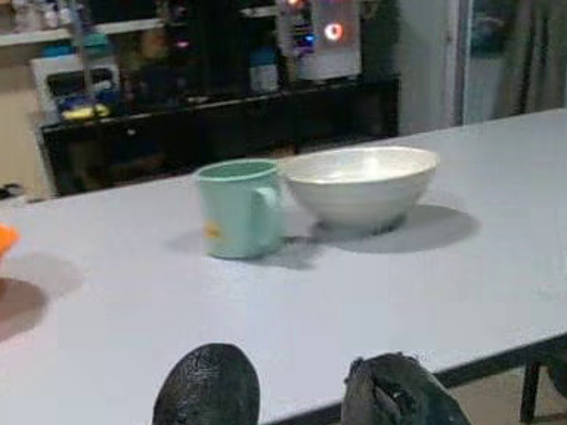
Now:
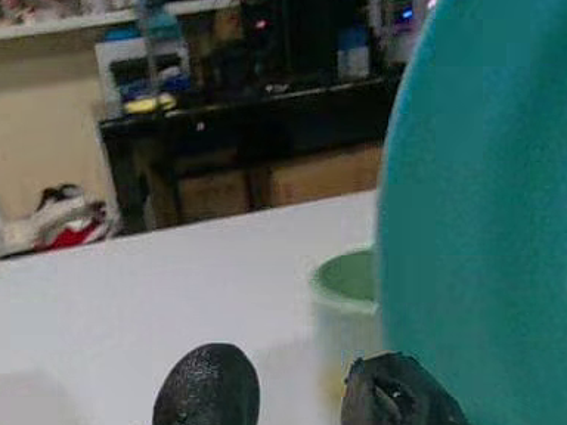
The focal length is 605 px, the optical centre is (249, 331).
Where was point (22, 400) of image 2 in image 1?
[33, 267]
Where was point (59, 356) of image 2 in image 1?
[53, 248]
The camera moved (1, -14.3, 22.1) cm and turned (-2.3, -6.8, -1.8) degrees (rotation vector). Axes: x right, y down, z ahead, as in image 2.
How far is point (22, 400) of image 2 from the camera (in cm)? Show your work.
Same point in image 1: (33, 267)
Lens distortion: small
With the camera's turn undone = (33, 267) rotated by (2.3, 6.8, 1.8) degrees = (113, 239)
Shift in y = 239 - 400 = -161 px
Pixels from centre = 239 - 331 = -92 px
Depth = (focal length × move down - pixels from centre × move ahead) / shift = (605 × (-14.3) - (-92) × 22.1) / (-161) = (-8651.5 - (-2033.2)) / (-161) = -6618.3 / (-161) = 41.1 cm
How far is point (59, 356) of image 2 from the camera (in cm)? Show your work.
Same point in image 1: (53, 248)
Lens distortion: small
With the camera's turn undone = (53, 248) rotated by (2.3, 6.8, 1.8) degrees = (132, 221)
Shift in y = 221 - 356 = -135 px
Pixels from centre = 221 - 331 = -110 px
Depth = (focal length × move down - pixels from centre × move ahead) / shift = (605 × (-14.3) - (-110) × 22.1) / (-135) = (-8651.5 - (-2431)) / (-135) = -6220.5 / (-135) = 46.1 cm
